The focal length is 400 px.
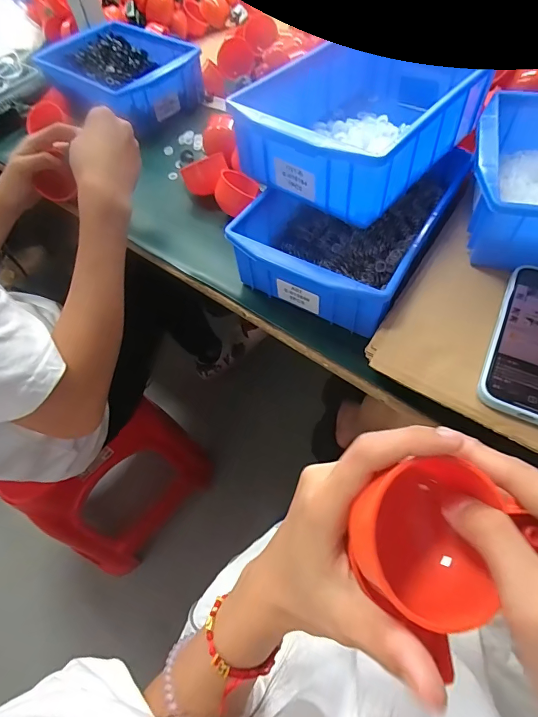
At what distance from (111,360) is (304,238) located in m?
0.254

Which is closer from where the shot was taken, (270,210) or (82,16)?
(270,210)

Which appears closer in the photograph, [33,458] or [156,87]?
[33,458]

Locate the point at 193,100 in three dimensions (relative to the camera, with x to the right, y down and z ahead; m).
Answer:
(-0.128, -0.436, 0.670)

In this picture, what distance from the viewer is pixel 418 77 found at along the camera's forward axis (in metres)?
0.457

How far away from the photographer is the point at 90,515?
1.005 meters

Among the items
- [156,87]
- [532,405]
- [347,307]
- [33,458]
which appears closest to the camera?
[532,405]

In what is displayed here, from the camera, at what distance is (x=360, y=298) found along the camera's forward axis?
14.14 inches

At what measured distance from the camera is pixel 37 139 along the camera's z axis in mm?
509

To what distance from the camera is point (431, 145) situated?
1.250 ft

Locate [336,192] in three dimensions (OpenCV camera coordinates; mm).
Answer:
(61, -151, 362)

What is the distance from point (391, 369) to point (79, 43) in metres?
0.800

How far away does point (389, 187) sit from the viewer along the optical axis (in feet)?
1.169

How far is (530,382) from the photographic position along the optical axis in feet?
1.013

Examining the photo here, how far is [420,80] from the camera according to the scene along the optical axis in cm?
45.8

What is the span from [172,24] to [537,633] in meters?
1.099

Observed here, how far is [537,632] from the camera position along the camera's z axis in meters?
0.135

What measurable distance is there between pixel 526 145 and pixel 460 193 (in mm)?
94

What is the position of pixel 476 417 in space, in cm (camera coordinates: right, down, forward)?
(16.3, 4.6, 31.3)

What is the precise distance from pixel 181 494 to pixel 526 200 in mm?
810

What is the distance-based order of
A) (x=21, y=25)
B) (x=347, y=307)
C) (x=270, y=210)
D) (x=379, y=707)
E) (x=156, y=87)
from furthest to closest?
1. (x=21, y=25)
2. (x=156, y=87)
3. (x=270, y=210)
4. (x=347, y=307)
5. (x=379, y=707)

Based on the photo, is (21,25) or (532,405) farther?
(21,25)

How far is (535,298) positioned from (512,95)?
0.710 ft
